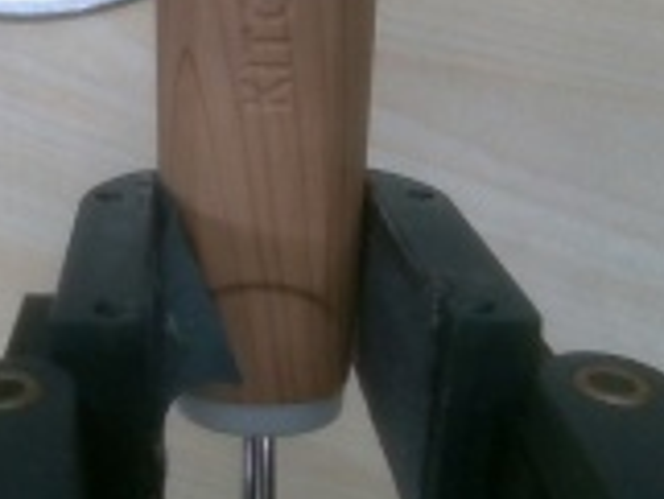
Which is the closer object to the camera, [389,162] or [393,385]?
[393,385]

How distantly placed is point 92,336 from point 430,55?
15.3cm

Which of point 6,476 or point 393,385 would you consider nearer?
point 6,476

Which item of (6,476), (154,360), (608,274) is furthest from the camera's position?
(608,274)

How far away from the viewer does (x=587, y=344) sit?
0.20 metres

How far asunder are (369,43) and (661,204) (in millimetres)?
127

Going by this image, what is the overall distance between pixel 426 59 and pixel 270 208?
12.5cm

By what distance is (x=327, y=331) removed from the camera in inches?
3.97

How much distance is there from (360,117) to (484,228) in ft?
0.36

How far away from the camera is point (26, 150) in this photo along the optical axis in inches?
7.89

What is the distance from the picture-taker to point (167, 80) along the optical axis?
0.10m

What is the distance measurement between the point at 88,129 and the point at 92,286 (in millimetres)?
133

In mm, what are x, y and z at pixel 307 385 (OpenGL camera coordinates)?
(-3, -15, -101)

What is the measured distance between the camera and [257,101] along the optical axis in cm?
9.2

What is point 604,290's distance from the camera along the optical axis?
0.20 meters

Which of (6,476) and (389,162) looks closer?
(6,476)

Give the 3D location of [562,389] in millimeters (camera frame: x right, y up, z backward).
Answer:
(18, -11, -75)

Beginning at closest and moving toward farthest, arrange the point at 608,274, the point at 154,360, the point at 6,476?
the point at 6,476 → the point at 154,360 → the point at 608,274

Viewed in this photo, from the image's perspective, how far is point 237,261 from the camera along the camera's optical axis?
0.10 m

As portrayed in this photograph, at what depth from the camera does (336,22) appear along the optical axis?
0.09 meters

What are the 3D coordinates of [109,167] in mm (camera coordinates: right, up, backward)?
(-51, 19, -201)

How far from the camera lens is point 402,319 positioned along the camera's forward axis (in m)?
0.09
